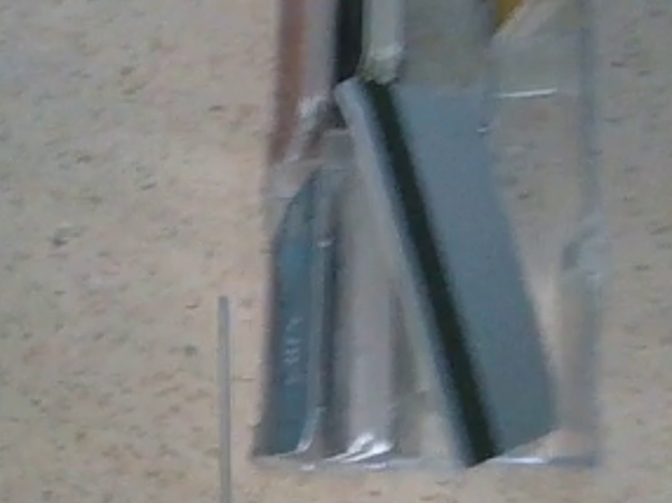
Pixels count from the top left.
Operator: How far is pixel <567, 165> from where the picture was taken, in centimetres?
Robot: 27.3 centimetres.
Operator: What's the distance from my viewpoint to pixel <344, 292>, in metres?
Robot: 0.261 metres.
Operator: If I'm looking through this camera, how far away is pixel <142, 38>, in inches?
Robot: 14.5 inches.
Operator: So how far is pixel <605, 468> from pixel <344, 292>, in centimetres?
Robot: 10.1 centimetres.
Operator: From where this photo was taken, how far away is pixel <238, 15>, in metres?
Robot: 0.362 metres.
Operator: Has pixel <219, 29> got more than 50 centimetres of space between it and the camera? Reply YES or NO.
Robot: NO.
